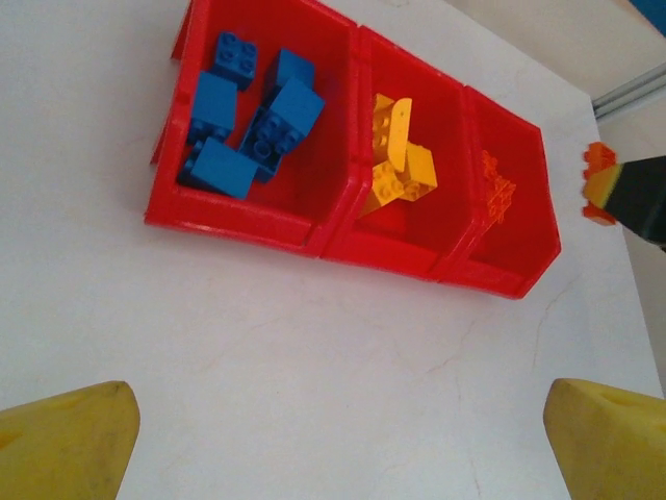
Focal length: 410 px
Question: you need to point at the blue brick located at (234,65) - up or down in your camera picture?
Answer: Up.

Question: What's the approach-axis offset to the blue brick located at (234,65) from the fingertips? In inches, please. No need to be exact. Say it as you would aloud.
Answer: Eleven inches.

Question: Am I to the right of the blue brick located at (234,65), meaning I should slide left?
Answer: Yes.

